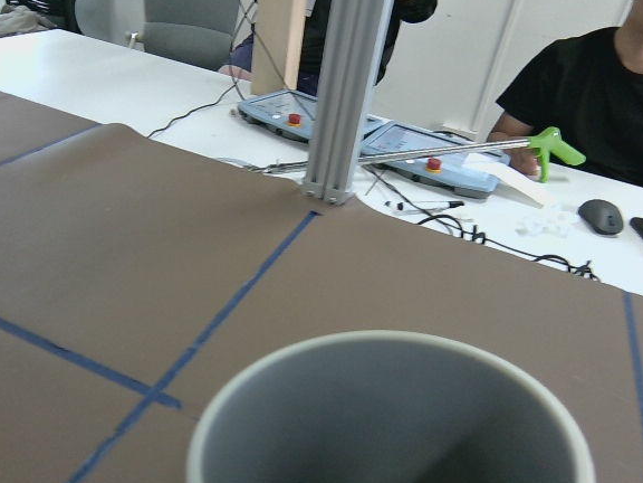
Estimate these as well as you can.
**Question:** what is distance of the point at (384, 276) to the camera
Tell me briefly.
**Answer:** The depth is 59.2 cm.

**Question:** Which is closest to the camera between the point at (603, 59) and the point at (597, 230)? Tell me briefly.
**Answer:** That would be the point at (597, 230).

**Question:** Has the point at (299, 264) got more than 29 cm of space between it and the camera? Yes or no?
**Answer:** Yes

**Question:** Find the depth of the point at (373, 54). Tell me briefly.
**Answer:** It's roughly 59.3 cm from the lens.

